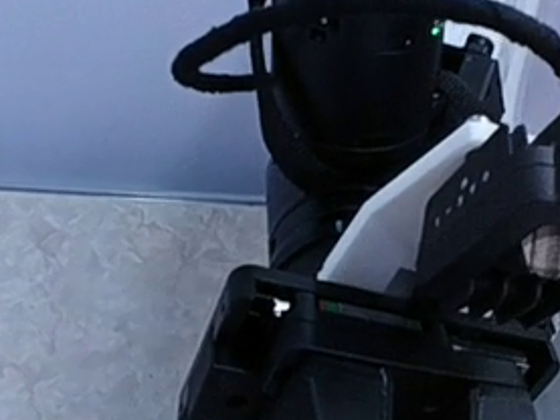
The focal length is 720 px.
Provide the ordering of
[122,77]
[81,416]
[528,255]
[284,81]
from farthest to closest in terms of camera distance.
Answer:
[122,77], [81,416], [284,81], [528,255]

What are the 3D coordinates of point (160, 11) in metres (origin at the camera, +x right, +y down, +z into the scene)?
(-0.111, -0.188, 0.652)

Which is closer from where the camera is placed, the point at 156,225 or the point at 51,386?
the point at 51,386

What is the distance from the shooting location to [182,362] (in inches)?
20.16

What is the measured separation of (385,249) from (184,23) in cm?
52.8

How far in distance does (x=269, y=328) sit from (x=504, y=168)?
3.00 inches

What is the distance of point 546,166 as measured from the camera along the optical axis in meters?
0.13

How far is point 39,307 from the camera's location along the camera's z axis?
54.6 centimetres

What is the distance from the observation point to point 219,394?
188 millimetres

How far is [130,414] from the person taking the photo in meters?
0.47

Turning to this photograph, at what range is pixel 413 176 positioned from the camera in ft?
0.55

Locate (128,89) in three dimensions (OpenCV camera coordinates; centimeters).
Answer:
(-15.1, -12.1, 70.1)

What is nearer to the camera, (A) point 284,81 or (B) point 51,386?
(A) point 284,81

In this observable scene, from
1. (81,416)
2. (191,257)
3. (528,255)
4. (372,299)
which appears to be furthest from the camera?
(191,257)

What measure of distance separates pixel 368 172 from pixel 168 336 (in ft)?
1.11

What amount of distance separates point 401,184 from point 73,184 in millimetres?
652

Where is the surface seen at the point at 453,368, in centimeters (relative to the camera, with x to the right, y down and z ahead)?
(4.5, 4.0, 17.7)

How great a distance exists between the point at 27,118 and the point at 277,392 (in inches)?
24.49

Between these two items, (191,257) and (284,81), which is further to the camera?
(191,257)

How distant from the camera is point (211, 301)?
566 mm

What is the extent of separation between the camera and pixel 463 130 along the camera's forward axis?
6.00 inches

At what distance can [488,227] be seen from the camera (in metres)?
0.14

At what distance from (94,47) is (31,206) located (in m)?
0.17
